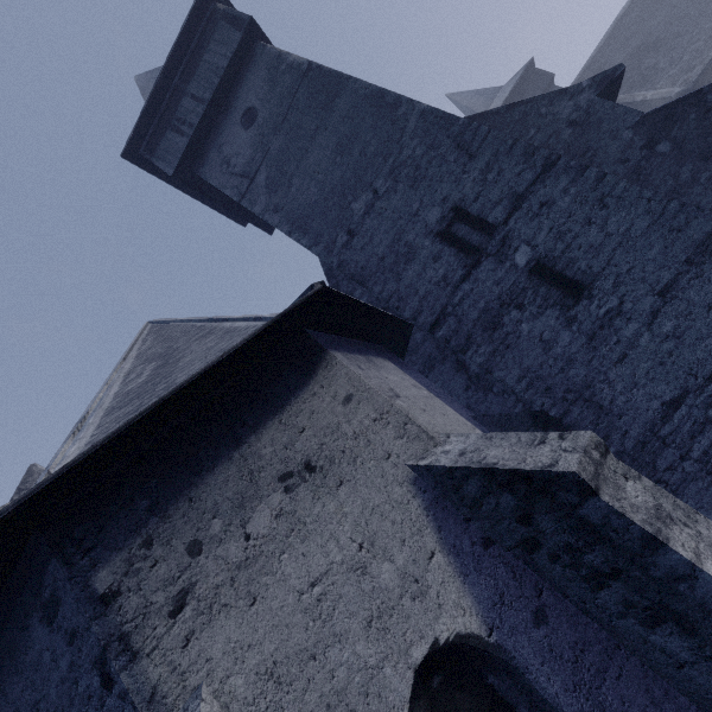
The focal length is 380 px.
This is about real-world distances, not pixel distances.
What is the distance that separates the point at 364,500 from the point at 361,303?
9.11ft

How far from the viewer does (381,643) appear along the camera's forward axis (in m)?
3.15

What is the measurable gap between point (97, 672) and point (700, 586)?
15.3 ft

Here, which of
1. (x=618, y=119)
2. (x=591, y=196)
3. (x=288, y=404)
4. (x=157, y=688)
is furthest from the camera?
(x=618, y=119)

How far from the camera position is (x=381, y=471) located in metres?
3.95

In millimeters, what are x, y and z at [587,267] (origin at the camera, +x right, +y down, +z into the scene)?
(3421, -1304, 5560)

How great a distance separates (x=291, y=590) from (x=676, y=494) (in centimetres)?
508

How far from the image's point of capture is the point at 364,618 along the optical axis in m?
3.24

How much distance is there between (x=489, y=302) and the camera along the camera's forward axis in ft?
20.1

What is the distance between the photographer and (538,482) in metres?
3.15

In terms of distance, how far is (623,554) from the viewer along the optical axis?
2916 millimetres

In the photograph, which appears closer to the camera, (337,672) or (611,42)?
(337,672)

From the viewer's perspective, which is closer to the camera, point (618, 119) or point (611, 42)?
point (618, 119)

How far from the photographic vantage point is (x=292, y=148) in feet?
26.4

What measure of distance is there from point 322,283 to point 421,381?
9.56 ft

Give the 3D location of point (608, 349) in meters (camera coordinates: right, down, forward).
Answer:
(3.61, -0.09, 5.39)

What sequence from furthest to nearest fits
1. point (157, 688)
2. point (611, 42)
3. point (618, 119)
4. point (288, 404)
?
point (611, 42)
point (618, 119)
point (288, 404)
point (157, 688)

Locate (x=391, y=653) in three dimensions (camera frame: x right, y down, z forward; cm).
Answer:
(29, 244, 311)

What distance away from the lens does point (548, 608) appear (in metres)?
3.29

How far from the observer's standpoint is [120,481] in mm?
3879

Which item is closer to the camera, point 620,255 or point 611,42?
point 620,255

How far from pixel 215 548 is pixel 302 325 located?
8.70 feet

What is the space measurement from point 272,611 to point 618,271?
237 inches
